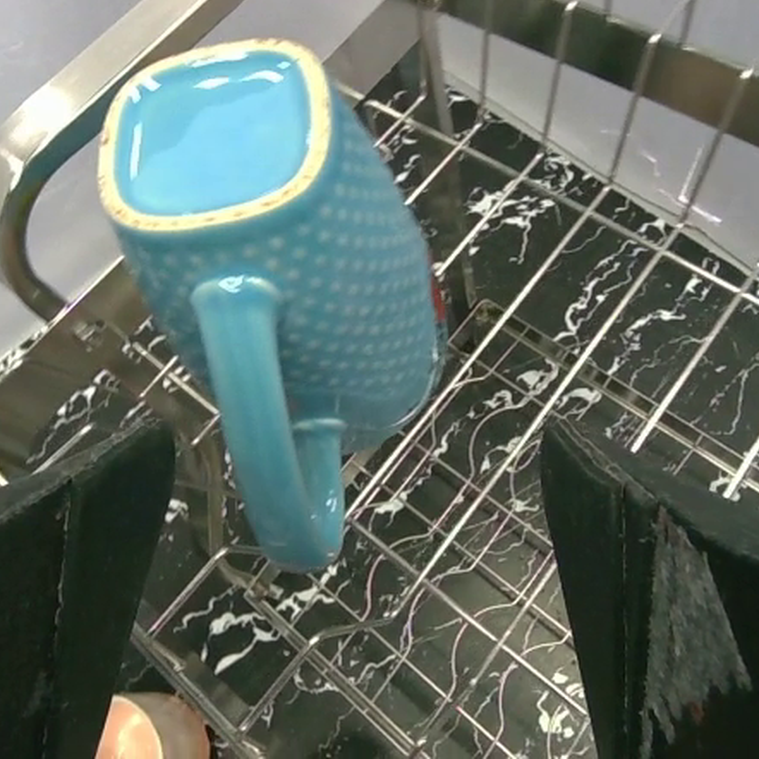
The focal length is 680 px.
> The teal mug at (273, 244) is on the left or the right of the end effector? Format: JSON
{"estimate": "left"}
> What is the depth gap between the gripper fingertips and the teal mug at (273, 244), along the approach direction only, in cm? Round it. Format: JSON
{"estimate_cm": 2}
